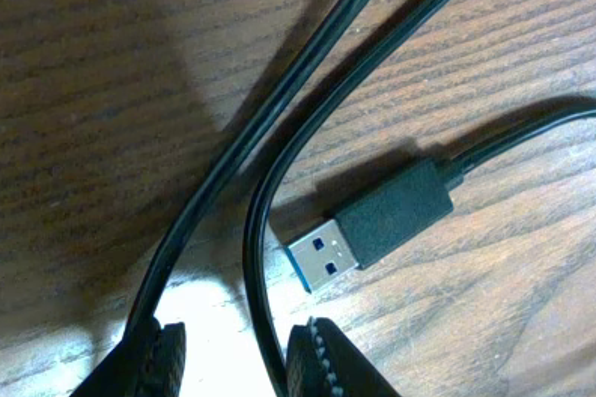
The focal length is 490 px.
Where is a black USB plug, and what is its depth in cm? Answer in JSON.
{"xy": [405, 203], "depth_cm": 11.1}
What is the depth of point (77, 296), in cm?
10.0
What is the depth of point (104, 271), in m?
0.100
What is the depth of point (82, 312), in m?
0.101
